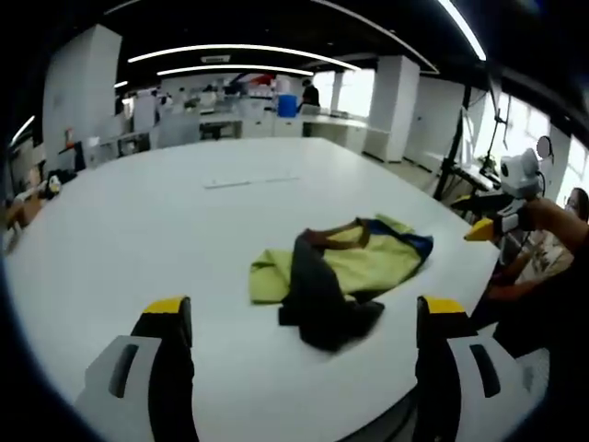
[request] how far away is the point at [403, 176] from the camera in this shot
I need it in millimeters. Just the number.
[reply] 3316
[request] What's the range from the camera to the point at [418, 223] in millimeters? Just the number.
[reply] 456
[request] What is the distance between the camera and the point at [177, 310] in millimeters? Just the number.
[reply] 74
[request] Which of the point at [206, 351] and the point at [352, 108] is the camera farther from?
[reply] point at [352, 108]
